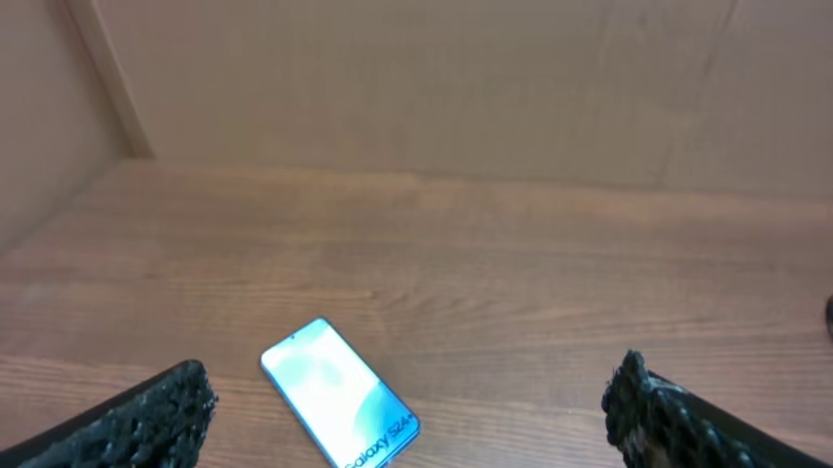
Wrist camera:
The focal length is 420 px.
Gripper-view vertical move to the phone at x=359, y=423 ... Down
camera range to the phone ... 36 cm
